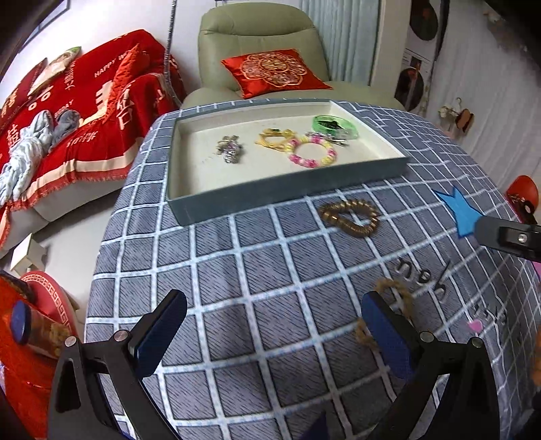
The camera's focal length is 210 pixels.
(1) Distance to the shallow grey tray at (x=290, y=184) exceeds distance to point (x=388, y=266) by how much?
Solution: 1.1 inches
(2) From the camera's point of view, which is nearer: the yellow ornament at (x=272, y=139) or the blue-grey checked tablecloth at (x=236, y=270)?
Solution: the blue-grey checked tablecloth
(3) Looking at this photo, is the red embroidered cushion at (x=274, y=71) or point (x=179, y=68) farther from where the picture was taken?
Solution: point (x=179, y=68)
(4) Not the pixel distance, the real one: how far is the shallow grey tray at (x=290, y=184) from the blue-grey checked tablecloth at (x=236, y=270)?
Solution: 3.6 inches
(5) I'd like the distance from the camera to the silver brooch at (x=231, y=149).
Solution: 9.7 inches
(6) Say which is more distant from the camera: point (x=168, y=308) or point (x=436, y=330).
Solution: point (x=436, y=330)
